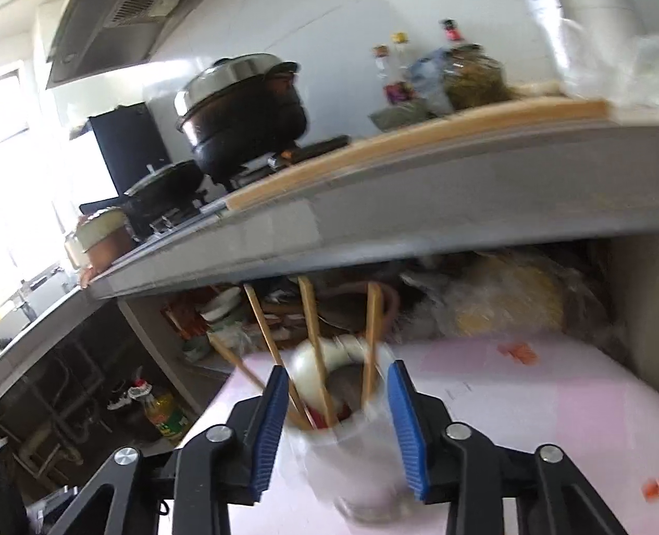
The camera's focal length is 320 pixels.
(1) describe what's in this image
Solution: A wrist-camera view of a kitchen with pots on a stove, bottles and a jar on the counter, and a black gripper in front of a white container with wooden sticks on a pinkish-white surface.
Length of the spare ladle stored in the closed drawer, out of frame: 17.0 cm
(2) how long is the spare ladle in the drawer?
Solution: The spare ladle is 17.0 cm long.
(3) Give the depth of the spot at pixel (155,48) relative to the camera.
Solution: Around 981mm
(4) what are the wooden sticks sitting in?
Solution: They're in the white container between the gripper fingers.
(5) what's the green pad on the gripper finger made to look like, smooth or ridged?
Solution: The gripper pads are blue, not green.
